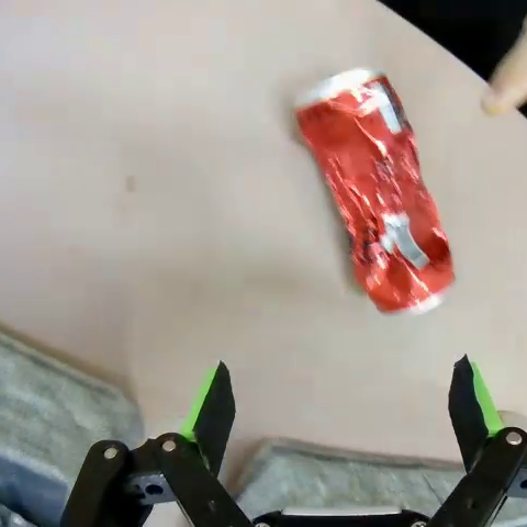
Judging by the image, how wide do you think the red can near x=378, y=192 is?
48 mm

